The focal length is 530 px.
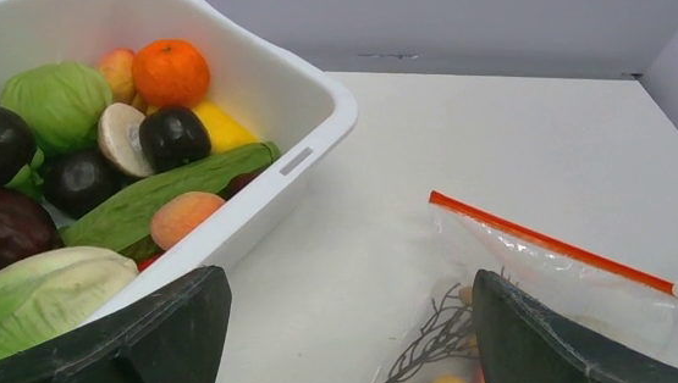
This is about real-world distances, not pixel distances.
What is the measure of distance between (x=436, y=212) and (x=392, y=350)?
18.5 cm

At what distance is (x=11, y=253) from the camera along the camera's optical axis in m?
0.420

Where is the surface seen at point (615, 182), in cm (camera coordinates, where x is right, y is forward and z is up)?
(38.4, 71.6, 1.3)

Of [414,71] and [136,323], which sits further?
[414,71]

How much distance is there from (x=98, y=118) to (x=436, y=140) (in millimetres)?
398

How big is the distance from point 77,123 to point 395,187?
336mm

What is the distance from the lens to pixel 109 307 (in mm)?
314

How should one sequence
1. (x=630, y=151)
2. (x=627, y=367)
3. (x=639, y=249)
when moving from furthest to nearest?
(x=630, y=151) → (x=639, y=249) → (x=627, y=367)

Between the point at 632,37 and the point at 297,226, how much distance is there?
68.4 cm

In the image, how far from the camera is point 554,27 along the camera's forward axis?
2.700 feet

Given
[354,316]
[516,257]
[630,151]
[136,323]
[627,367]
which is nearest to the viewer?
[627,367]

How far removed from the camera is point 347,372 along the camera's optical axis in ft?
1.537

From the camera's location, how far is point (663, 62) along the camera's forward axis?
90.4cm

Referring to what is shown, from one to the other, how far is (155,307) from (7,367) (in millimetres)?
32

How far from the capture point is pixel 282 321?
0.489 m

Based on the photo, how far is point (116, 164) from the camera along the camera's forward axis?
0.489 m

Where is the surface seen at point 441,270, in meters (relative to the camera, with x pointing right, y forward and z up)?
(0.111, 0.563, -0.085)

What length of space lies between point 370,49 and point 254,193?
0.461m

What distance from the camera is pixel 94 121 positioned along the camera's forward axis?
19.70 inches

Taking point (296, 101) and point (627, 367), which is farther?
point (296, 101)

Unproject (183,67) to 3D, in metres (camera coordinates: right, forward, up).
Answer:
(-0.149, 0.525, 0.119)

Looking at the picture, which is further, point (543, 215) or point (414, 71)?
point (414, 71)

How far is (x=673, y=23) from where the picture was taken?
0.864m
